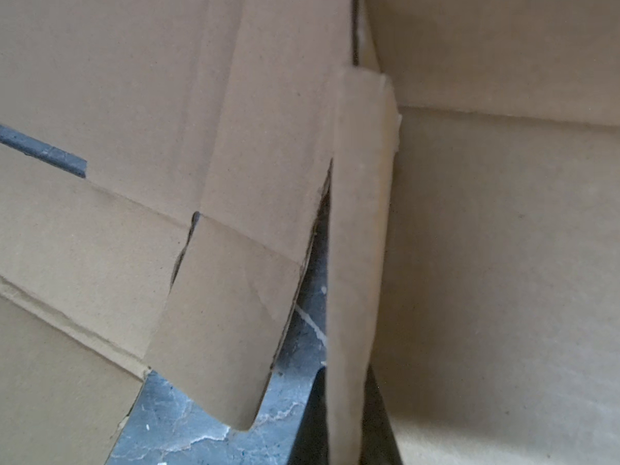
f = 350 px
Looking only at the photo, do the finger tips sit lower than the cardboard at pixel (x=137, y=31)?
Yes
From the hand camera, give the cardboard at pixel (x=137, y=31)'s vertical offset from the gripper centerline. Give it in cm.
Up by 8.1cm
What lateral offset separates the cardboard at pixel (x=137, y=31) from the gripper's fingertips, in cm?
Left by 6.8cm
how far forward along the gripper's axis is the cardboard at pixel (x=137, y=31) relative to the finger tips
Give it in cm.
Approx. 6.7cm
